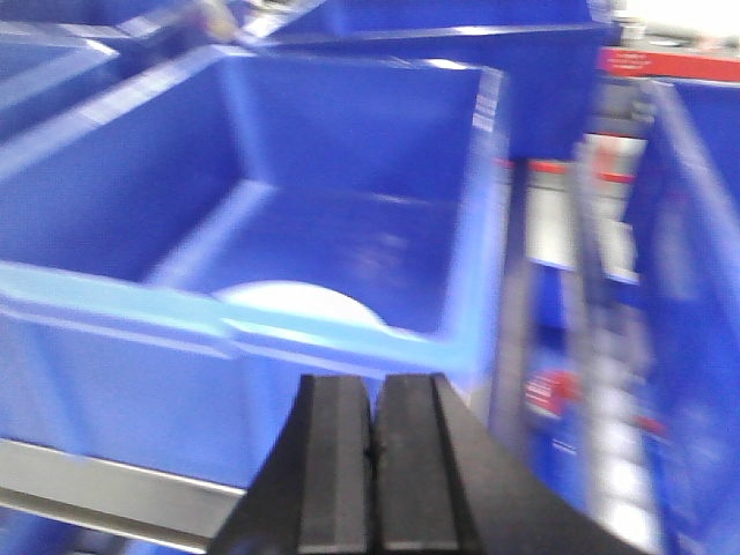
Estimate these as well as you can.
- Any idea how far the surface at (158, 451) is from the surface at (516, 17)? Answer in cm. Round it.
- About 104 centimetres
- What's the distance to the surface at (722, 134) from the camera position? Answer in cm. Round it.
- About 62 centimetres
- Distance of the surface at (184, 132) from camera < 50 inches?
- Yes
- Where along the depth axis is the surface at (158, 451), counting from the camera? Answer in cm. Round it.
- About 36 centimetres
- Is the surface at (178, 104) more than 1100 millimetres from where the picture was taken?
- No
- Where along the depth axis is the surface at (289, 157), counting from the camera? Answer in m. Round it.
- About 0.72 metres
